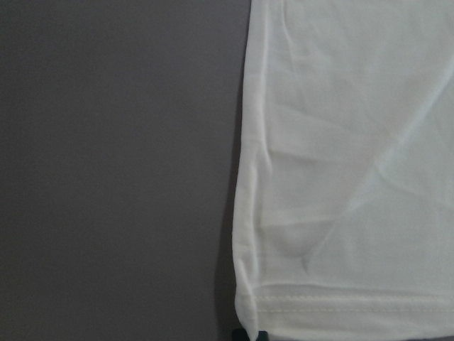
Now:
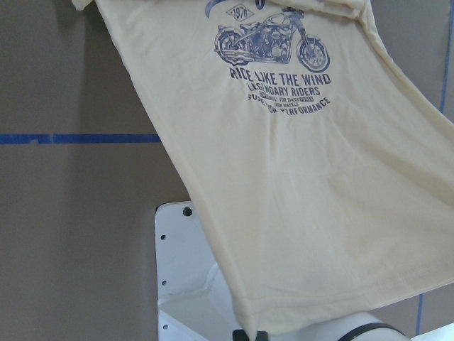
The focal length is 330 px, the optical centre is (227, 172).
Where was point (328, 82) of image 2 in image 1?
out of view
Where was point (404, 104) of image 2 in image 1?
out of view
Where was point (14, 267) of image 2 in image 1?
out of view
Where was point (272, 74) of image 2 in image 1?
out of view
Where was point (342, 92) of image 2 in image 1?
out of view
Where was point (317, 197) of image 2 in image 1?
out of view
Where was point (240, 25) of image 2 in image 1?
out of view
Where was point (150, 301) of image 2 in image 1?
out of view
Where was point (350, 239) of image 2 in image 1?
out of view
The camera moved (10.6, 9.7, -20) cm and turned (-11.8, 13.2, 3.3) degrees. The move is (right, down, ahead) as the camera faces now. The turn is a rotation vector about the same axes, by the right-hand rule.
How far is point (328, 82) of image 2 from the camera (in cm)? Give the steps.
Same point in image 1: out of view, so can't triangulate
Depth by eye ≈ 43.8 cm
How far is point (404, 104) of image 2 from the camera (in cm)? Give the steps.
Same point in image 1: out of view, so can't triangulate
Depth by eye ≈ 46.2 cm
